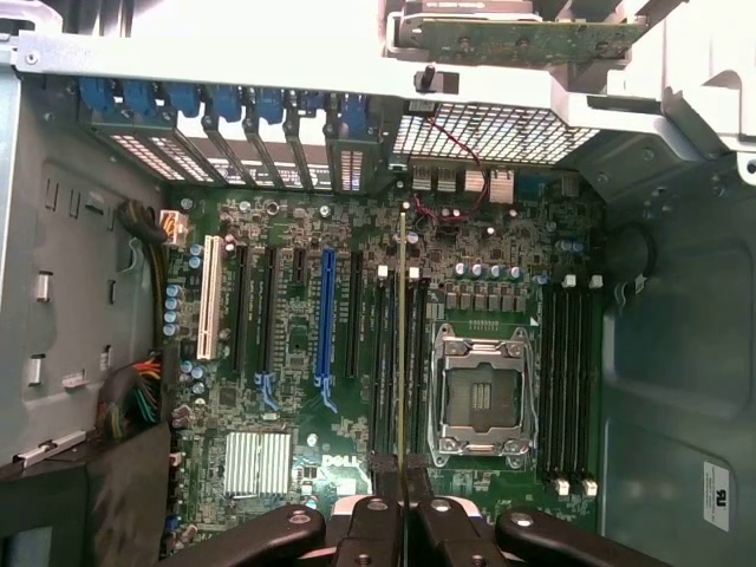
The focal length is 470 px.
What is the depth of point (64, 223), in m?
0.227
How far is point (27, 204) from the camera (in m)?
0.200
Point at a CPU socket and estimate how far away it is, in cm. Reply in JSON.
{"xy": [478, 401], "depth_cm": 34.1}
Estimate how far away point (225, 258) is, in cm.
33.7
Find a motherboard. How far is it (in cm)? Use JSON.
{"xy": [281, 304], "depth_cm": 33.9}
